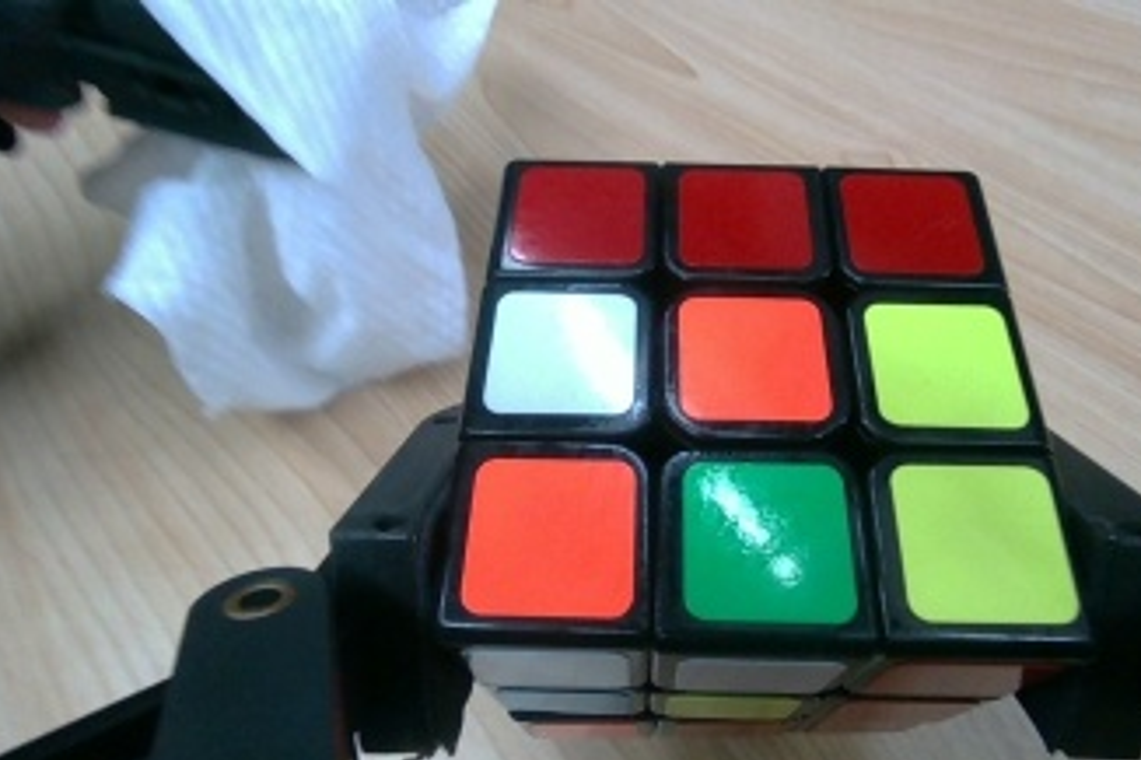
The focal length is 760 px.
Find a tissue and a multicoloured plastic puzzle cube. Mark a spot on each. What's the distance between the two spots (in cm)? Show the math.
Tissue: at (288, 264), depth ≈ 16.3 cm
Multicoloured plastic puzzle cube: at (757, 555), depth ≈ 5.8 cm
Offset across the image ≈ 9.6 cm
Depth offset = 16.3 − 5.8 = 10.5 cm
Total distance = √(offset across the image² + depth offset²) = √(9.6² + 10.5²) = 14.2 cm
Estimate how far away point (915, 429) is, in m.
0.063
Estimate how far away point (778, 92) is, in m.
0.246
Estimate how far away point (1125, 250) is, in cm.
19.2
